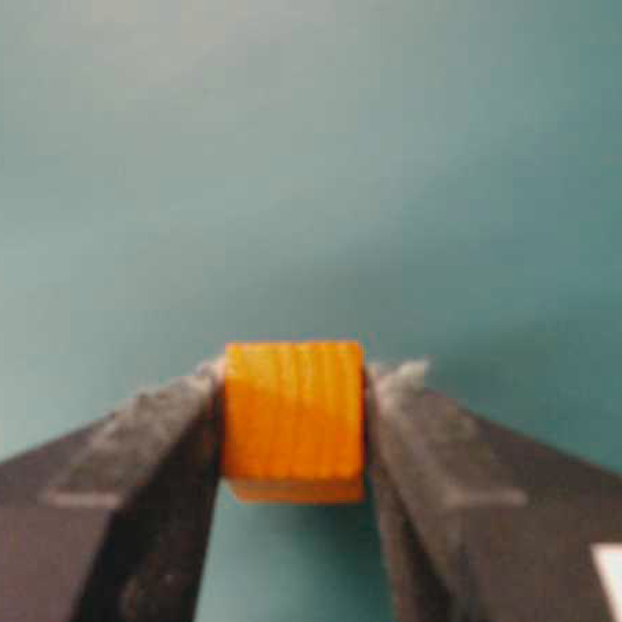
true width of the small orange block @ x=293, y=418 (centimetres) = 2.1
